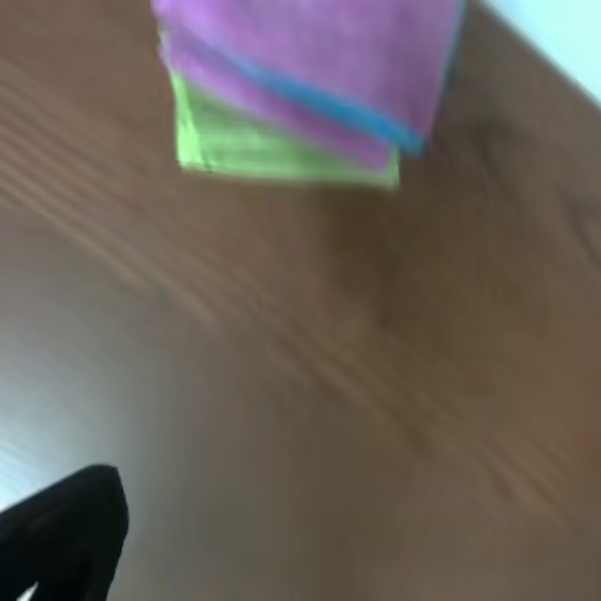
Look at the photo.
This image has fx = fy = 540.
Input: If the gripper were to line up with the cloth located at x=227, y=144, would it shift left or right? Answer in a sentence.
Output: Compared with the jaws, the cloth located at x=227, y=144 is off to the left.
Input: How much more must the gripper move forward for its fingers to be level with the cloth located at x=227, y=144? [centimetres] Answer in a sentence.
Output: The fingertips would draw even with the cloth located at x=227, y=144 after a forward move of 27 cm.
